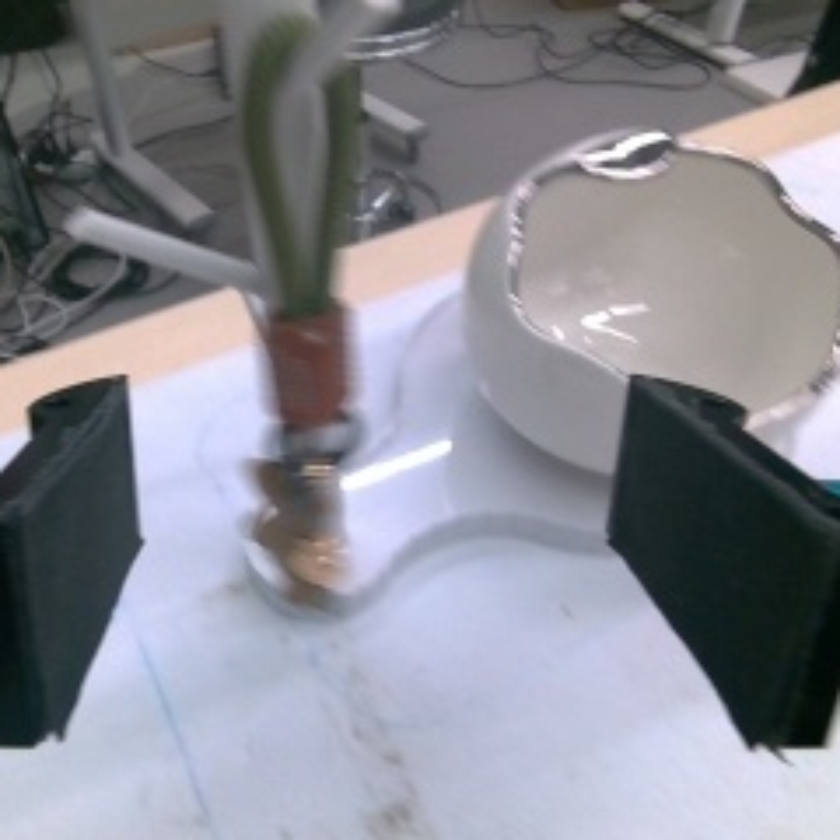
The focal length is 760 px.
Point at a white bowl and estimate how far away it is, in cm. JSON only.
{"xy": [656, 271], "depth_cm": 33.1}
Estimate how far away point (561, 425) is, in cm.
26.6
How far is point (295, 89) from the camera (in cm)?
15.4
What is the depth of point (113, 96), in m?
1.683
